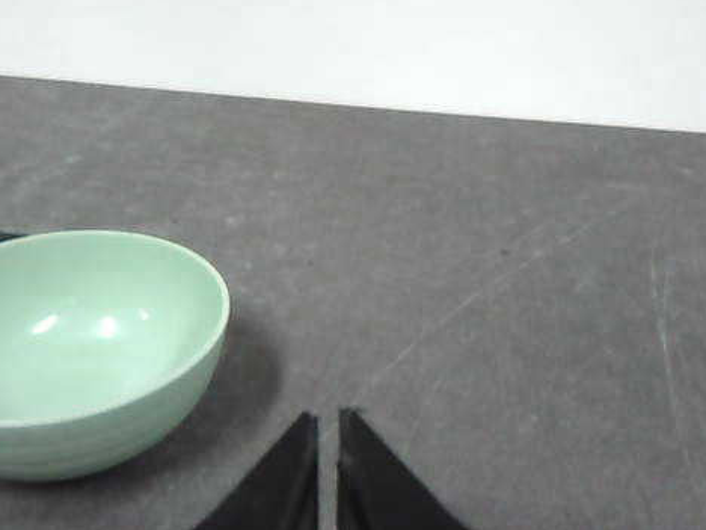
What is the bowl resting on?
A scuffed grey surface

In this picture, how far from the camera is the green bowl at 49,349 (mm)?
About 339 millimetres.

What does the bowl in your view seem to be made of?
It seems to be made of smooth, glossy plastic or ceramic.

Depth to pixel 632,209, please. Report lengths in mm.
About 536 millimetres.

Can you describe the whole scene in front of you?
A shiny, pale green bowl sits at the left on a grey surface marked with scratches and scuffs. The dark tips of my gripper show at the bottom, and a plain white area runs along the top. Most of the surface to the right is clear.

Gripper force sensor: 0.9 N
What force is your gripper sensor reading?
0.9 N

